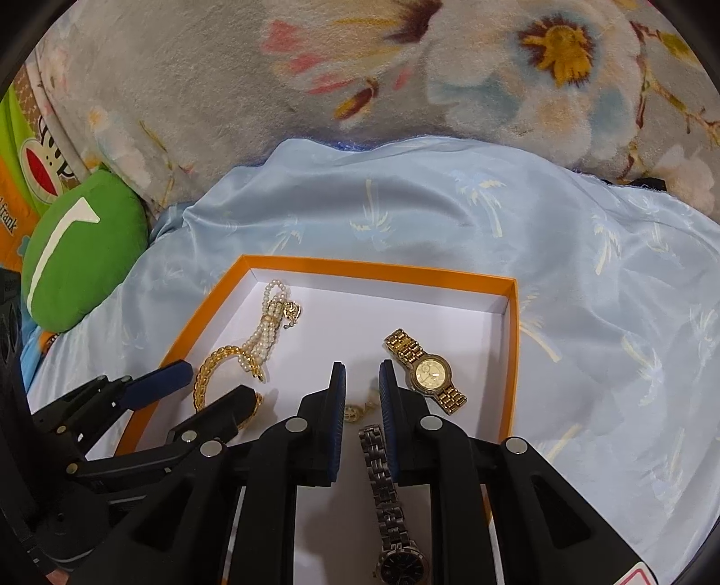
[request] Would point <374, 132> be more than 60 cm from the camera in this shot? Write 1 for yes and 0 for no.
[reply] 0
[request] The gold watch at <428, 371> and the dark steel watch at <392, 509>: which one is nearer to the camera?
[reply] the dark steel watch
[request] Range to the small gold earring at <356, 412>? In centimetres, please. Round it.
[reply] 14 cm
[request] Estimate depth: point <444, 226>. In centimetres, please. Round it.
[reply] 18 cm
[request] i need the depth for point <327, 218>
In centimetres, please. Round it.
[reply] 22 cm
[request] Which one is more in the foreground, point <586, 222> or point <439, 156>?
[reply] point <586, 222>
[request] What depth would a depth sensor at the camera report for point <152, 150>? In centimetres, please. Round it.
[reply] 28 cm
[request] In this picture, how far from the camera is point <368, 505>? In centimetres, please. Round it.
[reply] 11 cm
